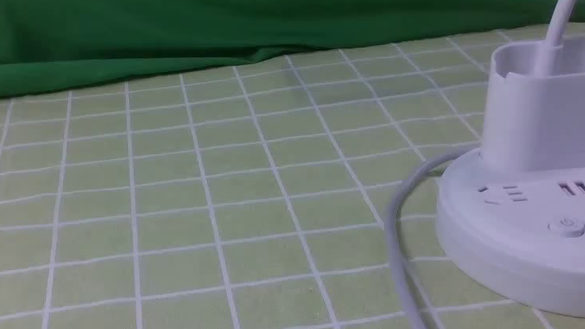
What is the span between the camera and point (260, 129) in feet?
1.74

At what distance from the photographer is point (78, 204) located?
451mm

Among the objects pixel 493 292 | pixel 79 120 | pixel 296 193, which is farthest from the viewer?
pixel 79 120

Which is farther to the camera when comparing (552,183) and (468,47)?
(468,47)

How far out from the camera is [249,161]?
49.0 cm

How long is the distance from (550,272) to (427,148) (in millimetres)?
163

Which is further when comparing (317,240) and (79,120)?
(79,120)

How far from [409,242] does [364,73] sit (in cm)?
23.3

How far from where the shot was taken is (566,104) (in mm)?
390

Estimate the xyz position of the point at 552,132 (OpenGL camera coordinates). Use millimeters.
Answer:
(136, 16, -398)

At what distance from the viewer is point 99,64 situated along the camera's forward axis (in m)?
0.62

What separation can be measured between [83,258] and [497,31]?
43.5 cm

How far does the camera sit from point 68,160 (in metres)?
0.51

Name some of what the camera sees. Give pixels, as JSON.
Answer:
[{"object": "cord", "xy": [399, 259]}]

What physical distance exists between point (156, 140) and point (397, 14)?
9.96 inches

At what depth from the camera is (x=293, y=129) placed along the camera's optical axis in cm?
52.8

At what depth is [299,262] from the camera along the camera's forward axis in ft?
1.28

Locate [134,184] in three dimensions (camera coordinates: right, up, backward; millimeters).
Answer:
(-105, -13, -470)
